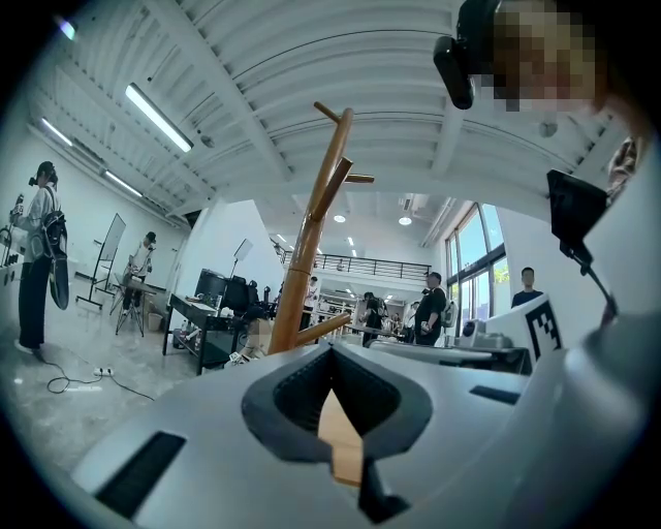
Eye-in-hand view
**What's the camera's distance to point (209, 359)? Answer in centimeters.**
roughly 129.9 cm

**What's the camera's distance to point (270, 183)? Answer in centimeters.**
roughly 218.1 cm

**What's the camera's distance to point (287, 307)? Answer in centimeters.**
roughly 17.9 cm

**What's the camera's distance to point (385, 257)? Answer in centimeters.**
roughly 690.3 cm

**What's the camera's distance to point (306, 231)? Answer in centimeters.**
roughly 20.7 cm

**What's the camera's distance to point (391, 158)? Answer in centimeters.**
roughly 158.1 cm

